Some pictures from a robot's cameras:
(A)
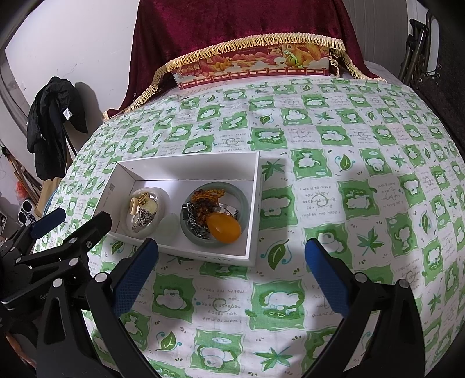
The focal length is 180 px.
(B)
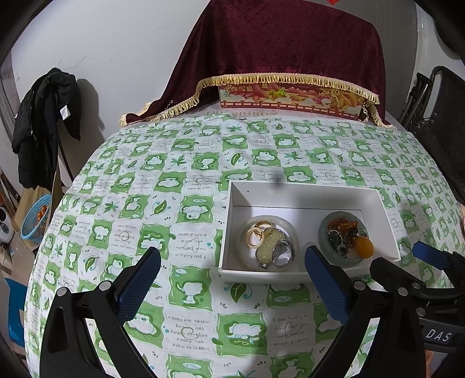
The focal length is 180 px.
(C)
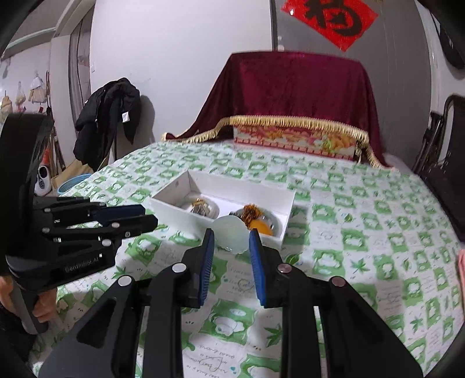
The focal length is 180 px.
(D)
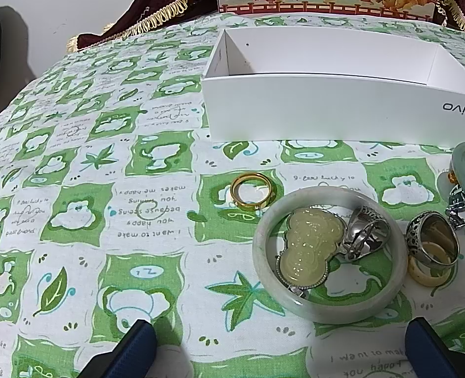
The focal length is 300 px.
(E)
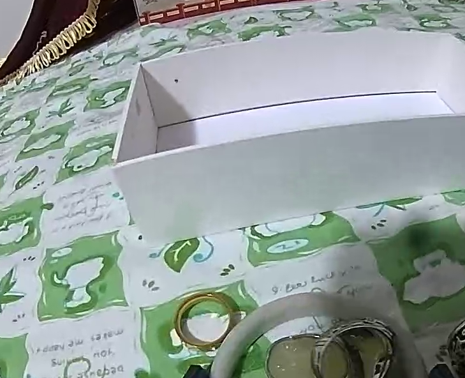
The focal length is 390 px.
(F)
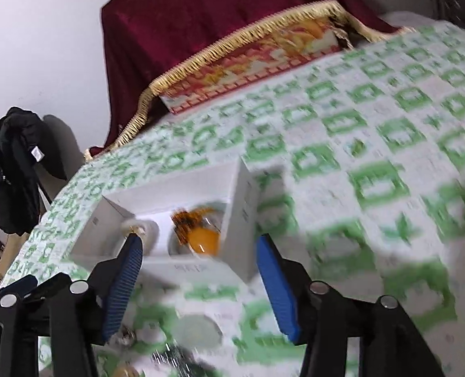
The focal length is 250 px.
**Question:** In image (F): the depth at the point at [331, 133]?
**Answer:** 24.2 cm.

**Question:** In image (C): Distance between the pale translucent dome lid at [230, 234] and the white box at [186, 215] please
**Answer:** 9.7 cm.

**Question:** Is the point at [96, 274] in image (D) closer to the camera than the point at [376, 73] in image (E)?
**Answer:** Yes.

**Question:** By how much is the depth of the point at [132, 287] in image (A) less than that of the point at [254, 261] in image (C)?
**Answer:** 2.7 cm.

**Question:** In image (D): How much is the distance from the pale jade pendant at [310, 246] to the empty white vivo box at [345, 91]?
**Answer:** 9.1 cm.

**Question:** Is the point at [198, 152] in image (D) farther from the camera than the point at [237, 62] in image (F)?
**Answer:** No.

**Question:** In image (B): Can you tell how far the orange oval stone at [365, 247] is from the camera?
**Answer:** 15.2 cm.

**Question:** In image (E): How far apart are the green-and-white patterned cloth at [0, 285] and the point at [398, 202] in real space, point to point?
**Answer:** 19.5 cm.

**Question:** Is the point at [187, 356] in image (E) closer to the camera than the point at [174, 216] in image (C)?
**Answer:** Yes.

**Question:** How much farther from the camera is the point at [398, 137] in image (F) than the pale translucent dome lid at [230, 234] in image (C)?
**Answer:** 5.8 cm.

